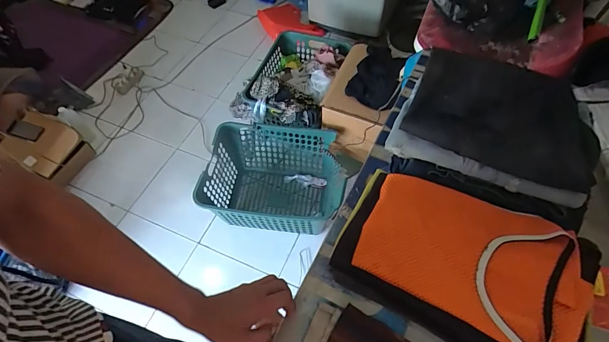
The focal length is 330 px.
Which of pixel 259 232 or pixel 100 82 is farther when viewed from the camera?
pixel 100 82

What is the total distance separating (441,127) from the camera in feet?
1.719

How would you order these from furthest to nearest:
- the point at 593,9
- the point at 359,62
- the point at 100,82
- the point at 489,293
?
the point at 100,82
the point at 593,9
the point at 359,62
the point at 489,293

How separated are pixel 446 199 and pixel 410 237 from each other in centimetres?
8.4

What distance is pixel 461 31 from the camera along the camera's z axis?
0.924 meters

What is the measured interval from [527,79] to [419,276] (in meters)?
0.342

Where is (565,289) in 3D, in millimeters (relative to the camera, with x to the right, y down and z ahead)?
(349, 159, 447)

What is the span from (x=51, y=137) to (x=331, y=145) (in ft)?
4.187

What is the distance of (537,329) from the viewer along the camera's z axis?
1.400 feet

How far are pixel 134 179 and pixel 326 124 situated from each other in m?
1.006

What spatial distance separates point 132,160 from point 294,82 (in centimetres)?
91.4

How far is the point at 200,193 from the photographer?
1298 mm

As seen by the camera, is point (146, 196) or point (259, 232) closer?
point (259, 232)

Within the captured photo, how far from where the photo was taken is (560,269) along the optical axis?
459 millimetres

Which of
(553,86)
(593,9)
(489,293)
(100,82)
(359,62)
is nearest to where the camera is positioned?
(489,293)

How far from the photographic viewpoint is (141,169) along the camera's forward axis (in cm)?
168.6

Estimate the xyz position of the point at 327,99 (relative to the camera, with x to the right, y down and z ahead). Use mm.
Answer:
(97, -301, 1410)

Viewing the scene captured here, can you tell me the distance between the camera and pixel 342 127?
1.425 m

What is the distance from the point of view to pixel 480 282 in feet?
1.512

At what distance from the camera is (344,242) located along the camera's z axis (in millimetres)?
552

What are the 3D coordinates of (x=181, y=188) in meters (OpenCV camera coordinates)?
(-0.611, 0.085, 1.666)

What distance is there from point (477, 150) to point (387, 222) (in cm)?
18.0

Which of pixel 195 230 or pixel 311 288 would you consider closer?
pixel 311 288
